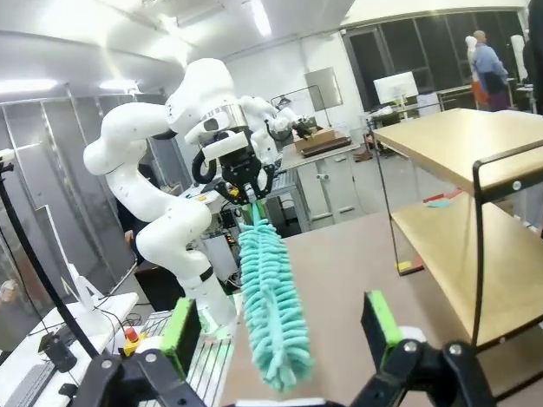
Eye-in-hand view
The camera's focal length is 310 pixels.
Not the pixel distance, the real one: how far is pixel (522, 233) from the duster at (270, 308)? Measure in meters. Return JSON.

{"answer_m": 0.41}

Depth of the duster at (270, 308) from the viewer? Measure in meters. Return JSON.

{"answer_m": 0.35}

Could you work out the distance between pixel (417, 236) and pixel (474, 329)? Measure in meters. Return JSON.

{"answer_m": 0.27}

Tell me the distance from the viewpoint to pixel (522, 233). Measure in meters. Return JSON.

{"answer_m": 0.39}

